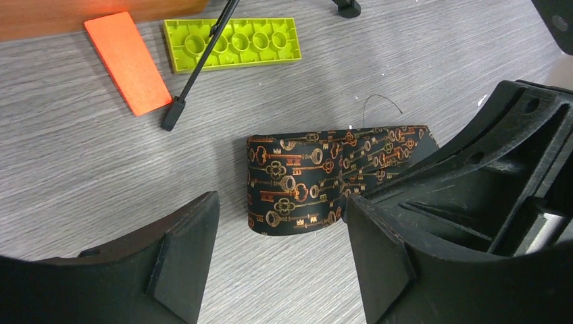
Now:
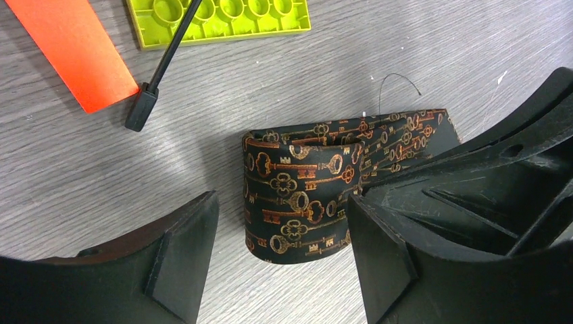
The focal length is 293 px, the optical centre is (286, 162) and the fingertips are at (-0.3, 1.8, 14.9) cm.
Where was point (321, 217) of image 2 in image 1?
[305, 197]
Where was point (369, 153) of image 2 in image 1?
[355, 158]
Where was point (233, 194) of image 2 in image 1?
[239, 185]
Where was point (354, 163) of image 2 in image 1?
[333, 158]
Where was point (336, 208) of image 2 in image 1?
[319, 192]
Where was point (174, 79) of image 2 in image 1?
[197, 95]
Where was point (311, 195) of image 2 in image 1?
[297, 179]
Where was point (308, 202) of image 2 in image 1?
[295, 184]
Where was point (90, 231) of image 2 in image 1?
[130, 205]
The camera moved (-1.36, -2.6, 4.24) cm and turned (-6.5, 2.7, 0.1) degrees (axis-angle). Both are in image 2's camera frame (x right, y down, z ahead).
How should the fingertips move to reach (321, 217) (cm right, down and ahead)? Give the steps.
In image 1: (305, 197)
Lens distortion: small
With the camera's turn undone = (305, 197) rotated by (6.5, -2.7, -0.1) degrees = (291, 164)
Shift in y = 164 - 217 = -53 px
Pixels from centre = 164 - 162 = 2 px
Depth = (focal length × move down - pixels from centre × move ahead) / shift = (293 × (-2.6) - 2 × 4.24) / (-53) = (-761.8 - 8.48) / (-53) = -770.28 / (-53) = 14.5 cm
Right of the camera = (x - centre x) × depth / focal length = (321 - 286) × 14.5 / 293 = 1.7 cm
Down from the camera = (y - centre y) × depth / focal length = (217 - 162) × 14.5 / 293 = 2.7 cm
Offset = (right, down, depth) - fingertips = (1.7, 2.7, 14.5) - (-0.3, 1.8, 14.9) = (2.0, 0.9, -0.4) cm
Is that point where the fingertips would close? maybe
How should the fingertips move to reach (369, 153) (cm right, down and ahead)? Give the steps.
In image 1: (355, 158)
Lens distortion: small
With the camera's turn undone = (355, 158) rotated by (6.5, -2.7, -0.1) degrees = (341, 125)
Shift in x = 341 - 369 = -28 px
Pixels from centre = 341 - 286 = 55 px
Depth = (focal length × move right - pixels from centre × move ahead) / shift = (293 × (-1.36) - 55 × 4.24) / (-28) = (-398.48 - 233.2) / (-28) = -631.68 / (-28) = 22.6 cm
Right of the camera = (x - centre x) × depth / focal length = (369 - 286) × 22.6 / 293 = 6.4 cm
Down from the camera = (y - centre y) × depth / focal length = (153 - 162) × 22.6 / 293 = -0.7 cm
Offset = (right, down, depth) - fingertips = (6.4, -0.7, 22.6) - (-0.3, 1.8, 14.9) = (6.7, -2.5, 7.7) cm
Is that point where the fingertips would close? no
